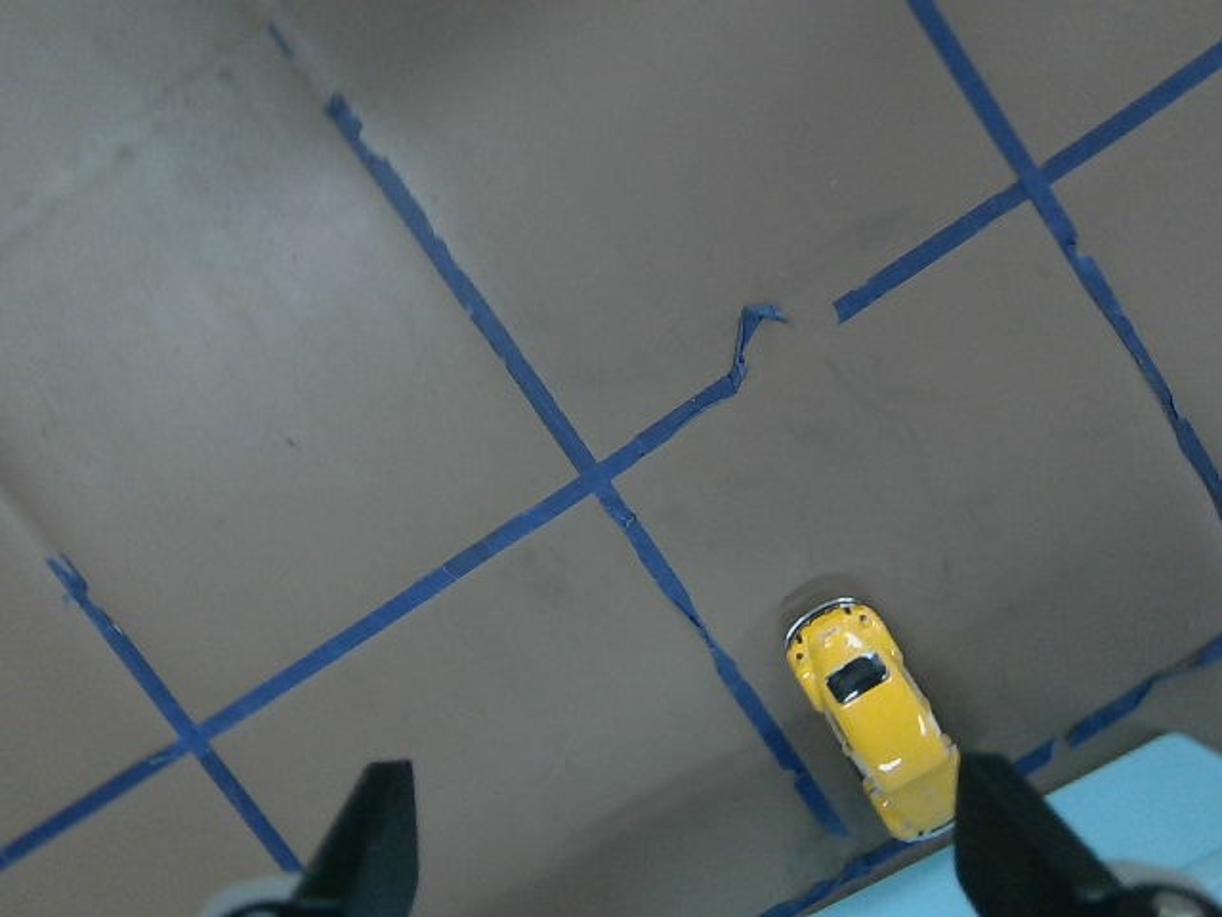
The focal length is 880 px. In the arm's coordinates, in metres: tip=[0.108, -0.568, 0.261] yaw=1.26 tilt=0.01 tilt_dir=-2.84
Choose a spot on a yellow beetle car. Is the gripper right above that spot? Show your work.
Yellow beetle car: pixel (846, 660)
Spot straight below the gripper: (644, 532)
Error right in the image: about 0.090 m
Error up in the image: about -0.055 m
Image right, in the arm's axes = (cos(yaw), sin(yaw)) = (cos(1.26), sin(1.26)) = (0.306, 0.952)
Image up, in the arm's axes = (-sin(yaw), cos(yaw)) = (-0.952, 0.306)
Move = error right * image right + error up * image up = 0.090 * (0.306, 0.952) + (-0.055) * (-0.952, 0.306) = (0.080, 0.069) m
Goal = tip + move = (0.108, -0.568) + (0.080, 0.069) = (0.188, -0.499) m
Distance to move = sqrt(0.080^2 + 0.069^2) = 0.106 m
Lined up (within 0.02 m)? 0.106 >= 0.02, so no
